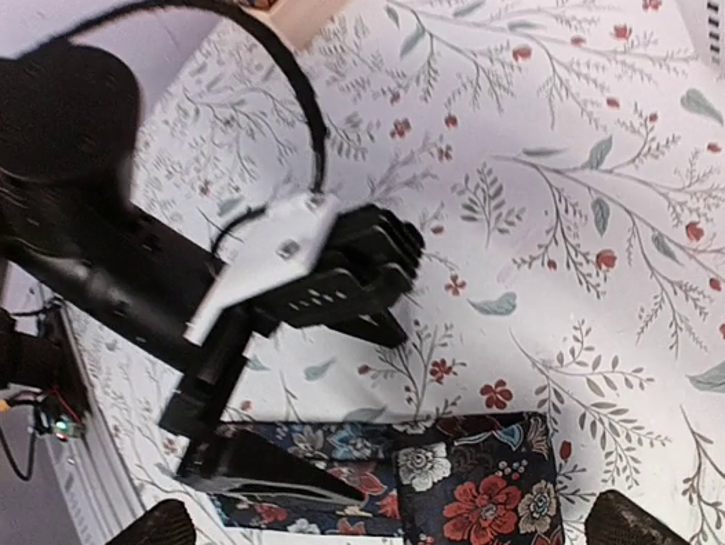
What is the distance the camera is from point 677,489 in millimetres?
173

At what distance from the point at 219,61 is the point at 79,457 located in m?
0.484

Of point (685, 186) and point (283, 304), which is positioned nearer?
point (283, 304)

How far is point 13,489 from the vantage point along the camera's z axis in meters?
0.514

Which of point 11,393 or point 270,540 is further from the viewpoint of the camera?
point 11,393

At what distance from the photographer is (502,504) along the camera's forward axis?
169 mm

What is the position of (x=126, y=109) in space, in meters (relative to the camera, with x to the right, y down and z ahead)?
(-0.077, -0.053, 0.134)

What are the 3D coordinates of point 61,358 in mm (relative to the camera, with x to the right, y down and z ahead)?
(-366, 101, 485)

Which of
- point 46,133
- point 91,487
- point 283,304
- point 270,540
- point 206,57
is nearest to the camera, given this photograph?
point 46,133

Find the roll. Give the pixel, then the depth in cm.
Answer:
[492,494], 17.0 cm

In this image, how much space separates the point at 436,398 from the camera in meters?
0.255

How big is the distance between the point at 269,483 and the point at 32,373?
441 mm

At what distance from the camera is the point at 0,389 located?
1.354 ft

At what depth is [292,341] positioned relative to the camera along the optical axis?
0.320 metres

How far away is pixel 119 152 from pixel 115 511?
39.6cm

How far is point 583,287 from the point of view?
0.758 ft

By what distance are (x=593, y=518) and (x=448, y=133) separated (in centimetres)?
26.7

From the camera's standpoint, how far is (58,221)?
0.135 m
